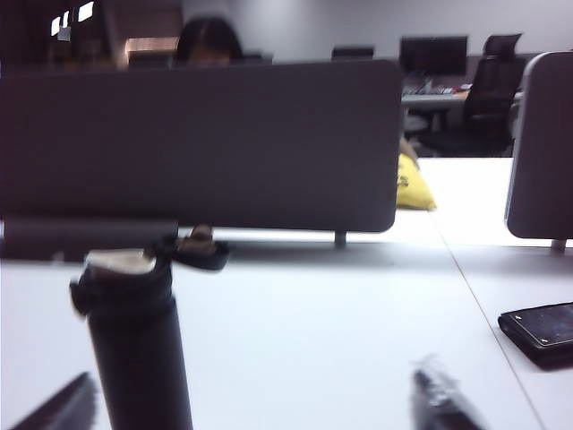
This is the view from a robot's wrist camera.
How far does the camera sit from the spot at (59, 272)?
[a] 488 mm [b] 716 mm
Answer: [b]
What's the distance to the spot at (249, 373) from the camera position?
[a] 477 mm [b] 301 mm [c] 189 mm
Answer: [a]
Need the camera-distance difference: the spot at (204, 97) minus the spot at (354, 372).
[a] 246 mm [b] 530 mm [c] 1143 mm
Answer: [a]
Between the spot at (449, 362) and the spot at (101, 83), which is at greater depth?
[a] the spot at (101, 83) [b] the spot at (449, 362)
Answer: [a]
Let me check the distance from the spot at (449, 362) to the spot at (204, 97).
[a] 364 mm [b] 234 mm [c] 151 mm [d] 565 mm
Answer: [d]
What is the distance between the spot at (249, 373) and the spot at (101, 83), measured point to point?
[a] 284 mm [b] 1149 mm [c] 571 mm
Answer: [c]
